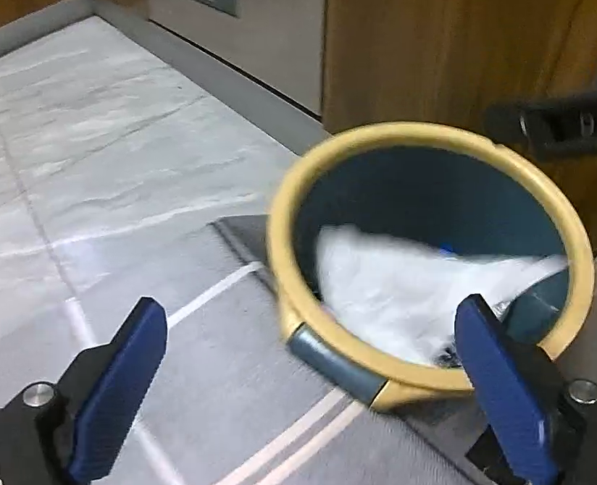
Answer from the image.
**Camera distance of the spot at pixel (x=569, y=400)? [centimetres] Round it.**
7

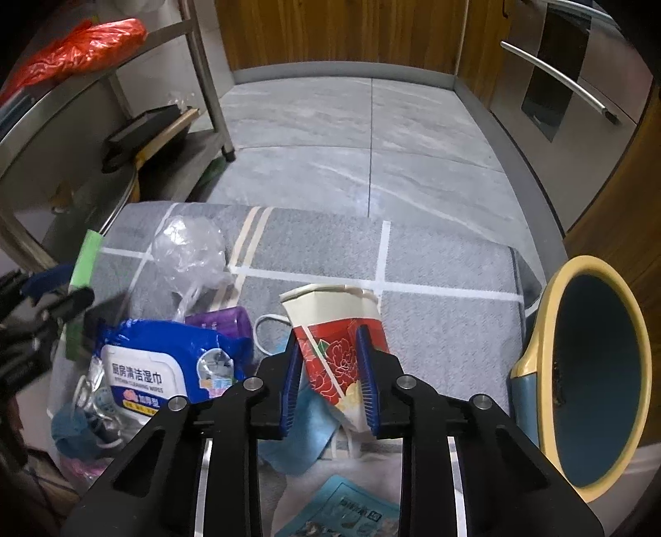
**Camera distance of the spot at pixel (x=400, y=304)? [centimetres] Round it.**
19

